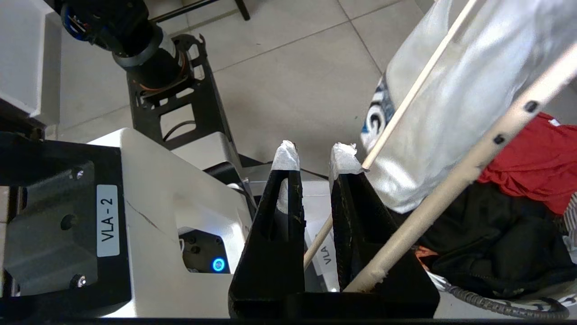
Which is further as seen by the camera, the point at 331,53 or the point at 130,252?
the point at 331,53

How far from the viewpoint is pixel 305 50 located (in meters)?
1.09

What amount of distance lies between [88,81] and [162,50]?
107.6 cm

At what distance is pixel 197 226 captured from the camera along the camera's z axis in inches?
12.28

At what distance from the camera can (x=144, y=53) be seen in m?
0.42

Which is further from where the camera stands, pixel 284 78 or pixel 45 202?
pixel 284 78

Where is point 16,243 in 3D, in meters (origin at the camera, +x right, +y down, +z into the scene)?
(-0.143, 0.041, 0.152)

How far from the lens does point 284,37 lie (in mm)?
1124

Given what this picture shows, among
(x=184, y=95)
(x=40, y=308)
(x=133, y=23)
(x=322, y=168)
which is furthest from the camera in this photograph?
(x=322, y=168)

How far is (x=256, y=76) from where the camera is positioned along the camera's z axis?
1075 millimetres

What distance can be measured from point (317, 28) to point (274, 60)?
21.1 cm

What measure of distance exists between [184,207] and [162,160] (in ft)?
0.18

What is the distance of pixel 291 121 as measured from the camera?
0.98 meters

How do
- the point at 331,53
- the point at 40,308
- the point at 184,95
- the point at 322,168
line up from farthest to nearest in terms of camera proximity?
the point at 331,53
the point at 322,168
the point at 184,95
the point at 40,308

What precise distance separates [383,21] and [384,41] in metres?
0.09

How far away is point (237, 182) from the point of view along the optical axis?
0.43 m

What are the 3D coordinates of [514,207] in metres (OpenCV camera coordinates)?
(0.371, 0.072, 0.480)

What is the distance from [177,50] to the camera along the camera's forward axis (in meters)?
0.48

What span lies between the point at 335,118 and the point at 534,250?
634 millimetres

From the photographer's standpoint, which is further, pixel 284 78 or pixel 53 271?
pixel 284 78

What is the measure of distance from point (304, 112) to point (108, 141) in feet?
2.74

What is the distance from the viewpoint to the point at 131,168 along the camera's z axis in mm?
184

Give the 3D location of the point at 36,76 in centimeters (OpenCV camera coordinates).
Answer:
(-102.9, -35.6, 117.6)
